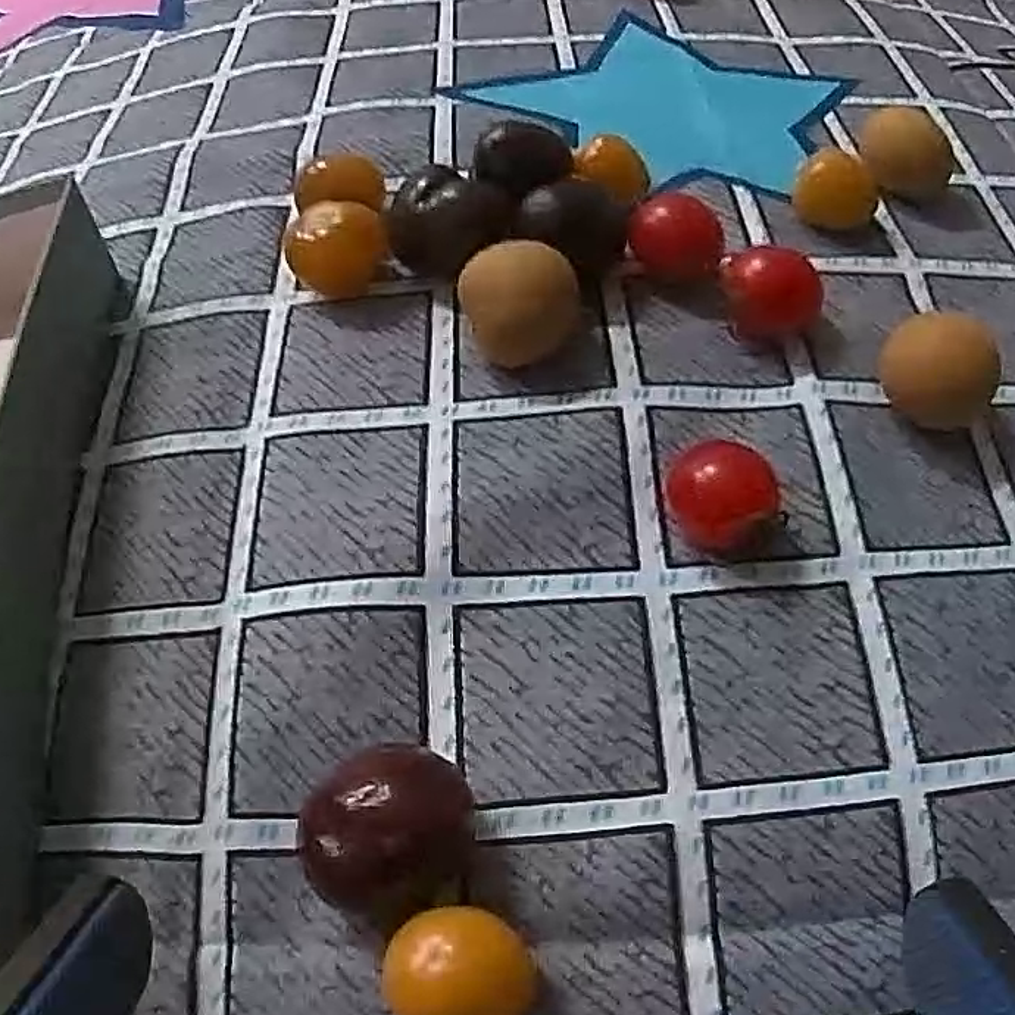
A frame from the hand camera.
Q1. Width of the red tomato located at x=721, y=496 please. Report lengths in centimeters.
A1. 2.1cm.

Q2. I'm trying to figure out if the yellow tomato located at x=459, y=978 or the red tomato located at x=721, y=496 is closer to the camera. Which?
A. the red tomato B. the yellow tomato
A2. B

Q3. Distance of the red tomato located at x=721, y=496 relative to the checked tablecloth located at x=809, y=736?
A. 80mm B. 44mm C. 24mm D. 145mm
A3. B

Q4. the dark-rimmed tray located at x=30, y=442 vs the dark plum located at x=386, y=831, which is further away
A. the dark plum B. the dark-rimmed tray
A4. B

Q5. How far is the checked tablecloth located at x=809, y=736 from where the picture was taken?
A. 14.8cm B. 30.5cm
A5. A

